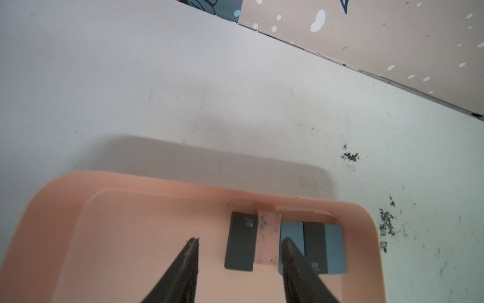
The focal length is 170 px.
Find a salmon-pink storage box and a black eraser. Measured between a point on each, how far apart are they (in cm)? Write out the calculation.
Salmon-pink storage box: pixel (52, 199), depth: about 11.3 cm
Black eraser: pixel (240, 241), depth: about 15.4 cm
Difference across the image: about 13.4 cm
Depth difference = 15.4 - 11.3 = 4.1 cm
Total distance = sqrt(difference across the image^2 + depth difference^2) = sqrt(13.4^2 + 4.1^2) = 14.0 cm
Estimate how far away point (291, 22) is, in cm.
25.5
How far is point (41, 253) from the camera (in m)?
0.11
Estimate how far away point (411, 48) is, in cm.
26.8
